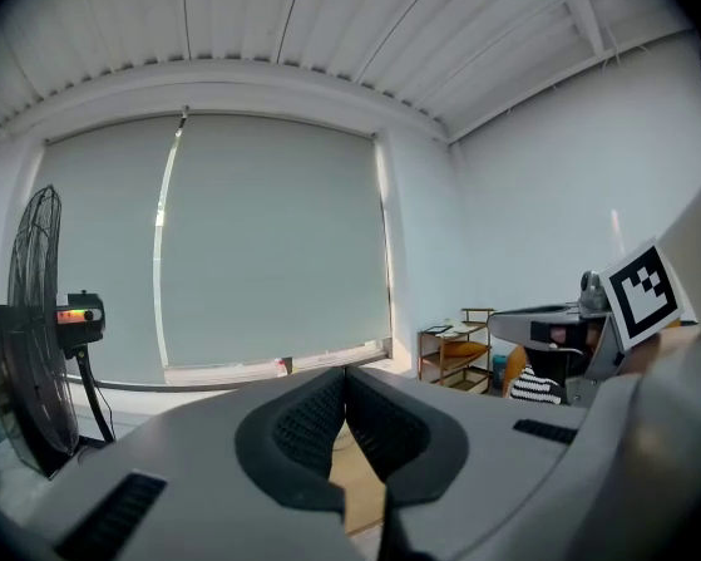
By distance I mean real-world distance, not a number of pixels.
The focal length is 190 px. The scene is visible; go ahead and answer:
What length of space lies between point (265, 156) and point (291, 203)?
1.669ft

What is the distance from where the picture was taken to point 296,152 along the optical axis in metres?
1.498

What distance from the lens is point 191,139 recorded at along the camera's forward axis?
1076mm

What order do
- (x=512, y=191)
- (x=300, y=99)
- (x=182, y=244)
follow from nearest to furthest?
(x=182, y=244), (x=300, y=99), (x=512, y=191)

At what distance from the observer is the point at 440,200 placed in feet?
6.447

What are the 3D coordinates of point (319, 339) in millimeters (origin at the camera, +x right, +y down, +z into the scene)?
(-257, 489, 1525)

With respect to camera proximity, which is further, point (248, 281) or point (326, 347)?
point (326, 347)

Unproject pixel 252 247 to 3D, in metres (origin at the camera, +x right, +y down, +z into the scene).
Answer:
(-0.739, -0.245, 1.326)

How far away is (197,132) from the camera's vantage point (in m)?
1.096

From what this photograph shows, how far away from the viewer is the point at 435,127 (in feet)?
6.481

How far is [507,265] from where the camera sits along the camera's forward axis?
71.60 inches

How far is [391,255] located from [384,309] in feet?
1.742

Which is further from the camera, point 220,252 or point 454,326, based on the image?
point 454,326

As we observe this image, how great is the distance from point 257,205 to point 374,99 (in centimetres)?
166.4

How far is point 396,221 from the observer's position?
1.728m

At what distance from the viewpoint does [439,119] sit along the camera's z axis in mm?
1967

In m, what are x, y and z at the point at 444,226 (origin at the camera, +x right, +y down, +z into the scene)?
(1.048, -0.594, 1.951)

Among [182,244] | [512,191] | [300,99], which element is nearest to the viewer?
[182,244]

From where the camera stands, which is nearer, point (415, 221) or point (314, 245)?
point (314, 245)

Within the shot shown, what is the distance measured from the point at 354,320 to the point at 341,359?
464 mm

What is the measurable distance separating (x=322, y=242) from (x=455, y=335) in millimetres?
1353

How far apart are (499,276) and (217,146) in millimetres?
3140

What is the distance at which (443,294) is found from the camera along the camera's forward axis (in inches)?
73.22
